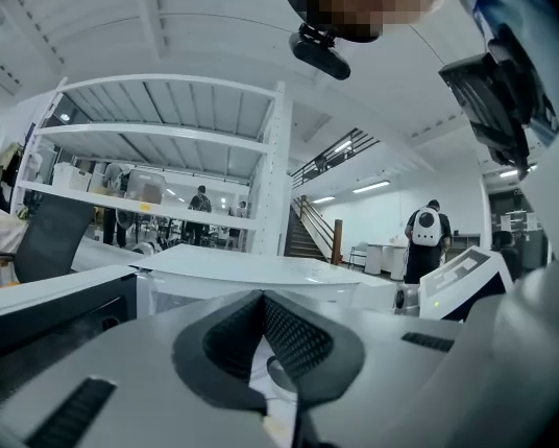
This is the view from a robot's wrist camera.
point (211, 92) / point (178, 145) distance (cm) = 42.5
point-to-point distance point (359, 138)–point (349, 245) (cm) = 302.8
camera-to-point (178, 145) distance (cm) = 78.4
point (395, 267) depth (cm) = 308.0
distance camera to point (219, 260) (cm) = 29.0
